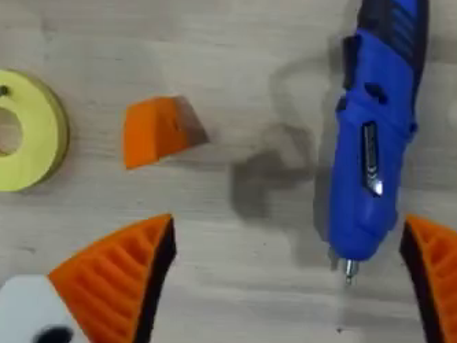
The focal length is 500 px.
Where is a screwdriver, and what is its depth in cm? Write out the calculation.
Position in the image: (376, 122)
Endpoints: (335, 112), (415, 121)
Span in pixels = sqrt((415 - 335)^2 + (121 - 112)^2) = 81 px
Actual span ≈ 5.4 cm
Depth = focal length * actual span / span in pixels = 500 * 5.4 / 81 = 33.3 cm
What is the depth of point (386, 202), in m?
0.337
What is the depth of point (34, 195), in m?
0.390
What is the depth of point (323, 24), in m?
0.357
